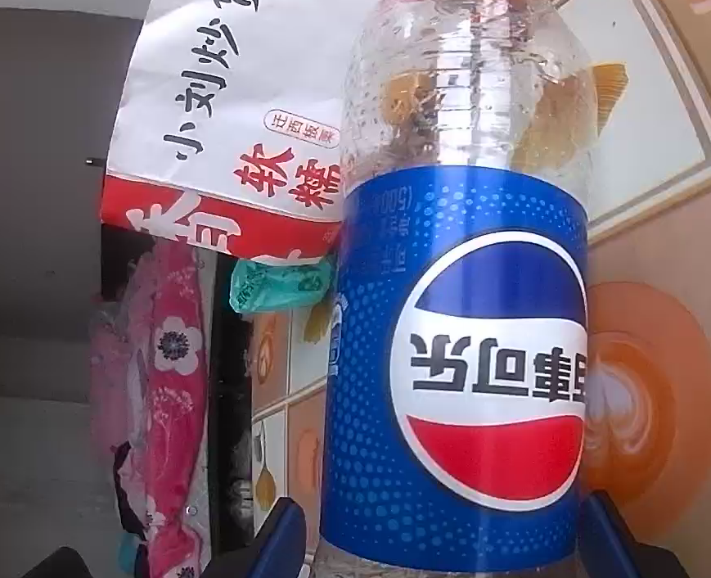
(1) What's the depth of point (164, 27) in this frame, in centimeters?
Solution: 17.0 cm
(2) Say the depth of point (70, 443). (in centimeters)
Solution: 348.4 cm
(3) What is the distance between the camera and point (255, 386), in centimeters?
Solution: 41.2 cm
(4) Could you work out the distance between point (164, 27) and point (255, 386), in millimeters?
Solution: 304 mm
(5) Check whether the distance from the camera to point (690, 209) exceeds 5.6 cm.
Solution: yes
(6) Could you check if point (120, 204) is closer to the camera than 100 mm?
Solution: no
